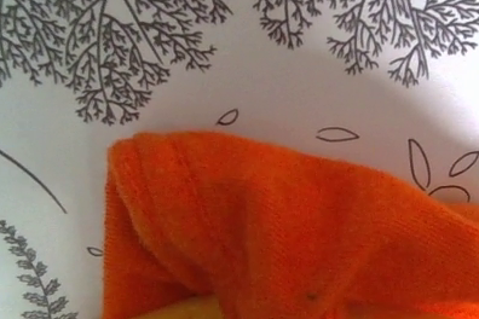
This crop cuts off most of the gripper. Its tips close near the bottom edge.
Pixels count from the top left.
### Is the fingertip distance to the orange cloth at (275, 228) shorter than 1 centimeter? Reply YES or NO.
NO.

